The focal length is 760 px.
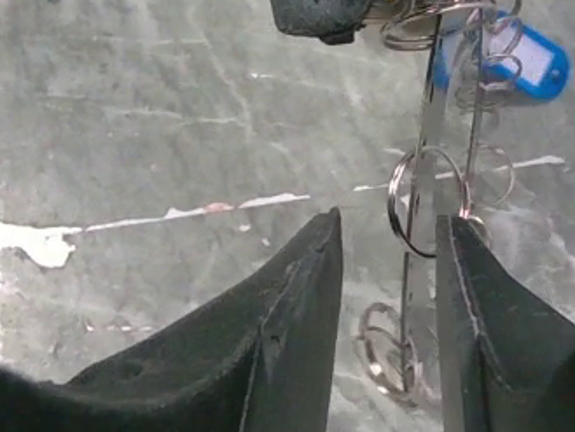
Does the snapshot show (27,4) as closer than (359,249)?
No

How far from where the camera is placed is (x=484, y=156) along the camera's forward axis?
0.282 metres

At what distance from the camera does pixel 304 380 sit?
0.111 meters

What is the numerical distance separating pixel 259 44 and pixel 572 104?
0.413ft

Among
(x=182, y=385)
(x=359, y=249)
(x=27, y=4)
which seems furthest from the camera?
(x=27, y=4)

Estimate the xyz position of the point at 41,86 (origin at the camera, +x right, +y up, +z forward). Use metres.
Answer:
(-0.087, 0.047, 0.289)

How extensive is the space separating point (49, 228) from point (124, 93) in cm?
5.4

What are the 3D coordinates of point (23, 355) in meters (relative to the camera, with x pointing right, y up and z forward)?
(-0.083, -0.044, 0.267)

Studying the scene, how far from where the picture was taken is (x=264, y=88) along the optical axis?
0.289 m

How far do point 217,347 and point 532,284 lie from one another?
20.7 cm

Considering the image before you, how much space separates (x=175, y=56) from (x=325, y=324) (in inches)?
7.17

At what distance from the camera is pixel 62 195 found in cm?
27.9

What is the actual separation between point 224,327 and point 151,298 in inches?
7.14

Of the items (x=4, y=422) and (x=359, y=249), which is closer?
(x=4, y=422)

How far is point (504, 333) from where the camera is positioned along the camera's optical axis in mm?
85

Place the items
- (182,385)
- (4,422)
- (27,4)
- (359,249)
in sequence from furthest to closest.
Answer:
(27,4) > (359,249) > (182,385) > (4,422)

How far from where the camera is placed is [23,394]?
0.043 meters

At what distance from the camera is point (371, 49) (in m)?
0.293

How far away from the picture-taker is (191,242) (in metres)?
0.275

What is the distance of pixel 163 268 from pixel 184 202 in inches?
0.95

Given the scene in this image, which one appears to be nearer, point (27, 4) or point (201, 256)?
point (201, 256)

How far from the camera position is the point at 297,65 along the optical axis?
291mm

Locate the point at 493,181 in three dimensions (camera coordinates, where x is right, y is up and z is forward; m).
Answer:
(0.078, 0.013, 0.280)
